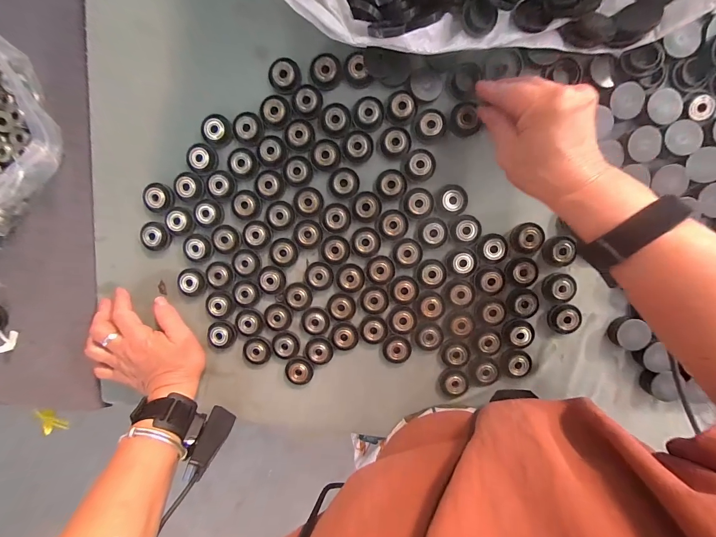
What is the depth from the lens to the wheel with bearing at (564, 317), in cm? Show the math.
Edge pixels: (546, 319), (582, 319)
Physical span parallel to the image plane ~ 3.8 cm
Span in pixels = 582 - 546 = 36 px
Focal length ~ 310 px
Depth = focal length * physical span / span in pixels = 310 * 3.8 / 36 = 32.7 cm
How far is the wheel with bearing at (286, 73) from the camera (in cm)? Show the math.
Edge pixels: (284, 57), (284, 93)
Physical span parallel to the image plane ~ 3.7 cm
Span in pixels = 93 - 57 = 36 px
Depth = focal length * physical span / span in pixels = 310 * 3.7 / 36 = 31.9 cm
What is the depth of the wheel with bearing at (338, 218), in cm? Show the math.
Edge pixels: (336, 203), (336, 233)
Physical span parallel to the image plane ~ 3.1 cm
Span in pixels = 233 - 203 = 30 px
Depth = focal length * physical span / span in pixels = 310 * 3.1 / 30 = 32.0 cm
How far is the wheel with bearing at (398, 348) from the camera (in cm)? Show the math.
Edge pixels: (382, 349), (411, 349)
Physical span parallel to the image plane ~ 3.2 cm
Span in pixels = 411 - 382 = 29 px
Depth = focal length * physical span / span in pixels = 310 * 3.2 / 29 = 34.2 cm
